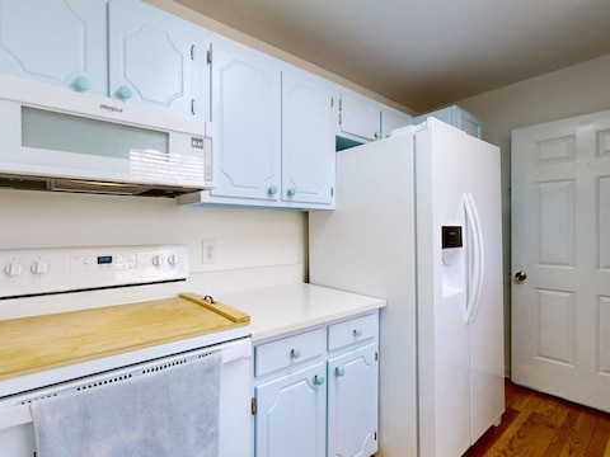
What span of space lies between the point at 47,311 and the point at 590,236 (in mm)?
3186

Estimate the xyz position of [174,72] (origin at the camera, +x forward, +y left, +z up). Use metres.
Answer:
(1.19, 0.54, 0.64)

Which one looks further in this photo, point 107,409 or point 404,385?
point 404,385

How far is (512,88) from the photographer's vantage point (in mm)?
2786

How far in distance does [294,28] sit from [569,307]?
8.77ft

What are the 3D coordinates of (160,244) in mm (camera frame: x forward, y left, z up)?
(1406, 715, -77)

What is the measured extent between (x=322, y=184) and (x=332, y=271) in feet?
1.78

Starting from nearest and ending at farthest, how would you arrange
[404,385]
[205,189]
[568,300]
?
1. [205,189]
2. [404,385]
3. [568,300]

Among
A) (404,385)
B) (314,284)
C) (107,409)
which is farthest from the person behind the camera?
(314,284)

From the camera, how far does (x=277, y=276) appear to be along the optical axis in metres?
1.97

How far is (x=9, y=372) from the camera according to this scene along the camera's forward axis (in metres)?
0.62

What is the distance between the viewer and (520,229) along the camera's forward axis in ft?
8.62

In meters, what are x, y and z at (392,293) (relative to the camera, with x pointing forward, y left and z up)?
(1.66, -0.43, -0.34)

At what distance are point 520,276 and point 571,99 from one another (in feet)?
4.46

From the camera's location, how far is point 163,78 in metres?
1.15

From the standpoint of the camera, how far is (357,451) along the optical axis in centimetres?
153

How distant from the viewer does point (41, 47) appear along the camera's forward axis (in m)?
0.89

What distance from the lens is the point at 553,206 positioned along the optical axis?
250cm

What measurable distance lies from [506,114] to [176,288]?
9.72 feet

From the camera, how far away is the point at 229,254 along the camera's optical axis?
173 cm

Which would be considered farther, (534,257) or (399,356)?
(534,257)

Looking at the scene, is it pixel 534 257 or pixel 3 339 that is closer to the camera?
pixel 3 339

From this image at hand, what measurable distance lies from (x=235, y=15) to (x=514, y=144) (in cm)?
229
